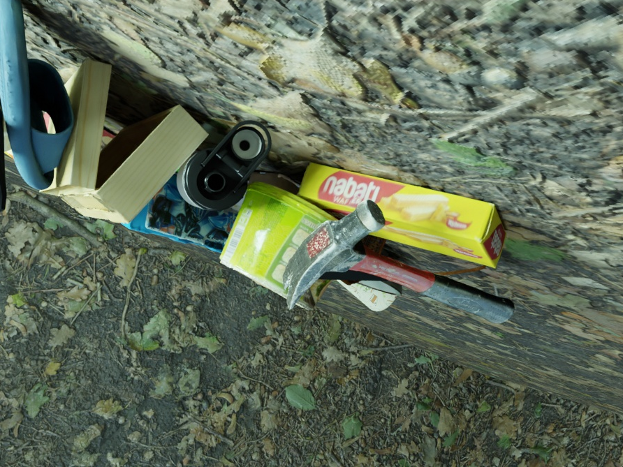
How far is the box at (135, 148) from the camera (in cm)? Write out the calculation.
Edge pixels: (65, 84), (190, 155)
True size across the view ≈ 16.2 cm
Size in the image = sqrt((190 - 65)^2 + (155 - 84)^2) = 144 px
Focal length ≈ 640 px
Depth = focal length * true size / size in the image = 640 * 16.2 / 144 = 72.0 cm
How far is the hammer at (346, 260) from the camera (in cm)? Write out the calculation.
Edge pixels: (283, 285), (512, 302)
True size across the view ≈ 24.4 cm
Size in the image = sqrt((512 - 283)^2 + (302 - 285)^2) = 230 px
Depth = focal length * true size / size in the image = 640 * 24.4 / 230 = 67.9 cm
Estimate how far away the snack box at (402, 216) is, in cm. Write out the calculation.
Edge pixels: (299, 185), (504, 239)
True size across the view ≈ 21.8 cm
Size in the image = sqrt((504 - 299)^2 + (239 - 185)^2) = 212 px
Depth = focal length * true size / size in the image = 640 * 21.8 / 212 = 65.8 cm
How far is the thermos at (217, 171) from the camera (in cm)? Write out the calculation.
Edge pixels: (180, 195), (270, 135)
True size across the view ≈ 12.0 cm
Size in the image = sqrt((270 - 180)^2 + (195 - 135)^2) = 108 px
Depth = focal length * true size / size in the image = 640 * 12.0 / 108 = 71.1 cm
